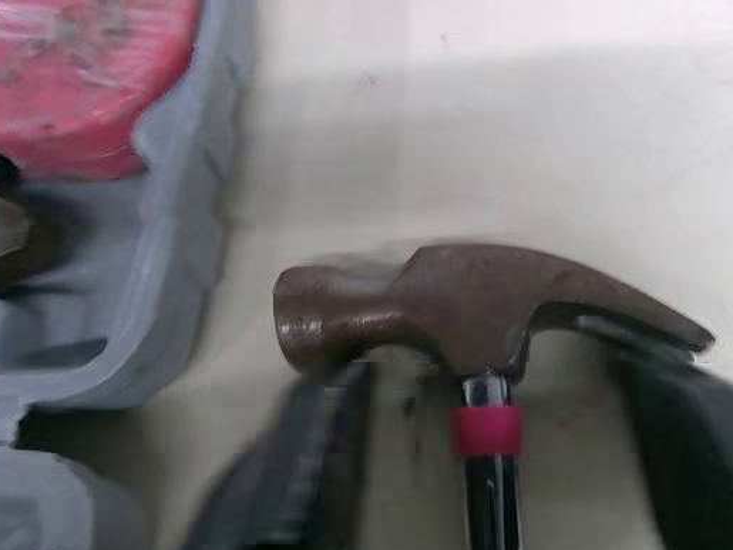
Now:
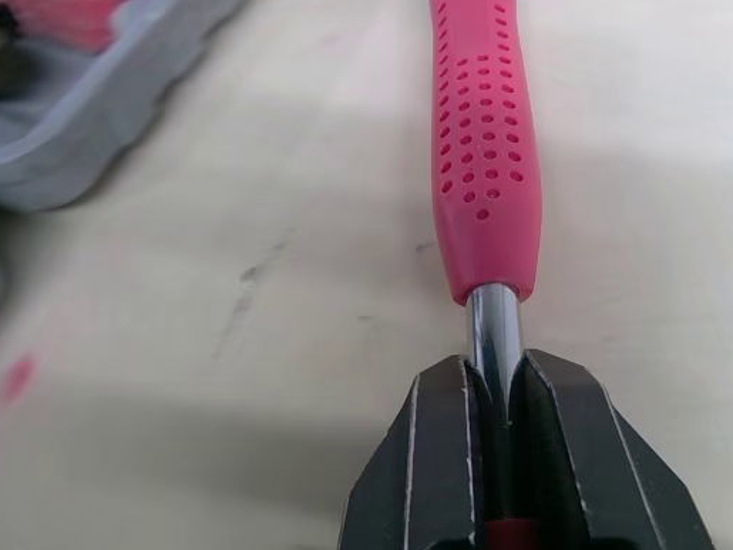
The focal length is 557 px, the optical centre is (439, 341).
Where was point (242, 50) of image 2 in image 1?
[276, 121]
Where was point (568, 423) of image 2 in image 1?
on the gripper
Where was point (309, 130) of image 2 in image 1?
[395, 201]
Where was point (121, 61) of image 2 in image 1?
[181, 197]
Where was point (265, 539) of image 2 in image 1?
out of view
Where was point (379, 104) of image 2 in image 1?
[460, 146]
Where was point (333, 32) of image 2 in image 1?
[369, 67]
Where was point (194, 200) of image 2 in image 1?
hidden
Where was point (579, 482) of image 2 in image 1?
on the gripper
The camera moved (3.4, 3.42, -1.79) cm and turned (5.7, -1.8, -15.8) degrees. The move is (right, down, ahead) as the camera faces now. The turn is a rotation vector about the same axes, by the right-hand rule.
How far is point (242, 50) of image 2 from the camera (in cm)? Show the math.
In image 1: (276, 121)
Lens distortion: small
Corrected for the turn = (276, 121) rotated by (-5.7, 1.8, 15.8) degrees = (356, 152)
Shift in x = 356 - 242 = 114 px
Pixels from centre = 356 - 439 = -83 px
Depth = (focal length × move right - pixels from centre × move ahead) / shift = (557 × 3.4 - (-83) × (-1.79)) / 114 = (1893.8 - 148.57) / 114 = 1745.23 / 114 = 15.3 cm
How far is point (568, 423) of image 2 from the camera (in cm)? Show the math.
In image 1: it moves with the camera, so can't triangulate
Depth by eye ≈ 6.7 cm
